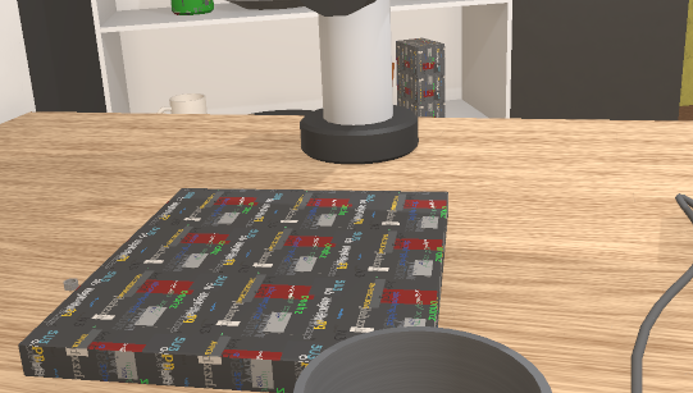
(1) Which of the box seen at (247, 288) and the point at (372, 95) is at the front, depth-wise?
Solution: The box seen at (247, 288) is the nearer one.
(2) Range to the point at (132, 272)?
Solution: It's 51.2 cm away.
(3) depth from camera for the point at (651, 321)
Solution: 45.9 cm, roughly.
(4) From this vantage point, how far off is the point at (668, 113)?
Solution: It's about 236.6 cm away.
